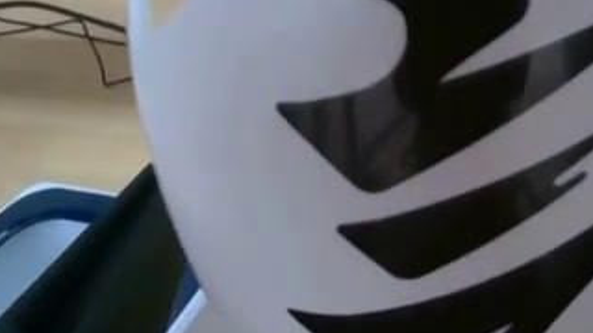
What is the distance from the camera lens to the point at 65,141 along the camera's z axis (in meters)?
0.44

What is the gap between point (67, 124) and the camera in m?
0.46

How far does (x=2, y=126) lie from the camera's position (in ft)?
1.55

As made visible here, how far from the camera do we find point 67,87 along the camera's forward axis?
1.702 feet

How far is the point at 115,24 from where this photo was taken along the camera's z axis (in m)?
0.57

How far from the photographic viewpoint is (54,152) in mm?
421
